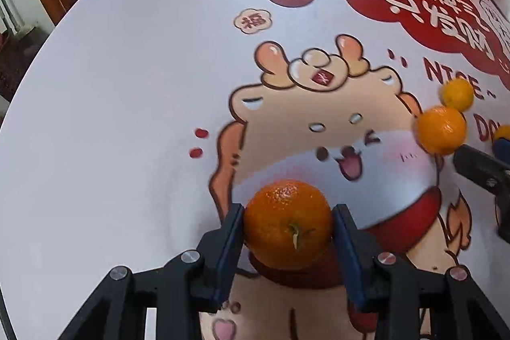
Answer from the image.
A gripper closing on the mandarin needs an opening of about four centimetres.
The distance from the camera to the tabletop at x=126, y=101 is sixteen centimetres.
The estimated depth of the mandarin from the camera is ten centimetres.
